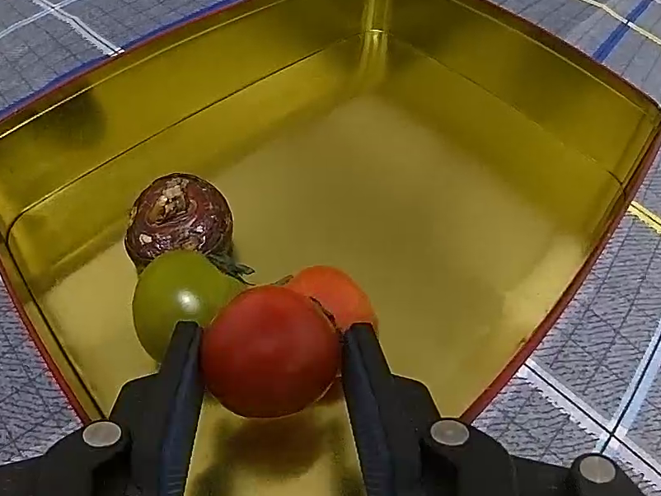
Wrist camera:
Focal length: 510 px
**Does sliding the gold tin at <513, 60> across to the red tomato at <270, 350> bring it closer to the camera or take it farther from the camera?**
closer

**Compared with the gold tin at <513, 60>, is the red tomato at <270, 350> on the right or the left in the picture?**
left

**Based on the image, is the red tomato at <270, 350> more than 5.2 cm across? Write 1 for yes and 0 for no.**
0

**To reach the gold tin at <513, 60> in this image, which way should the red tomato at <270, 350> go vertically?**
up

